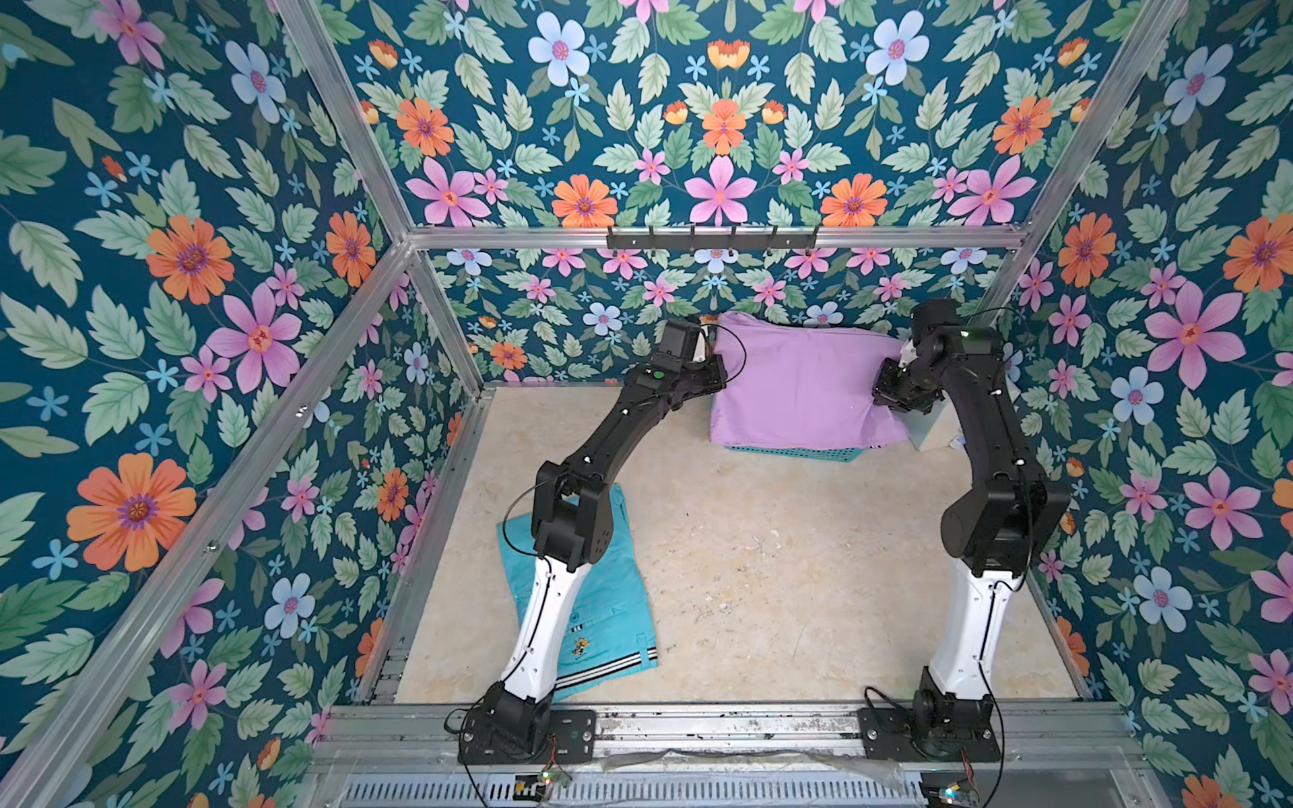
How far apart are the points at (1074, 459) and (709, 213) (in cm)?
79.6
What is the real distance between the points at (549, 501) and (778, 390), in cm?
52.4
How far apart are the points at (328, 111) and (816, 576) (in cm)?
112.5
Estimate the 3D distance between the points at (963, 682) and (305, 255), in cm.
109.9
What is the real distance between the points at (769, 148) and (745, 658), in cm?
86.7
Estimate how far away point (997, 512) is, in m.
0.547
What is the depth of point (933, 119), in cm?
80.7
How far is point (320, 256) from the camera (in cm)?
76.4
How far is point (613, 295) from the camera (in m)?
1.077
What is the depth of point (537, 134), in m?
0.820
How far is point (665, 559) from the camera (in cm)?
94.0
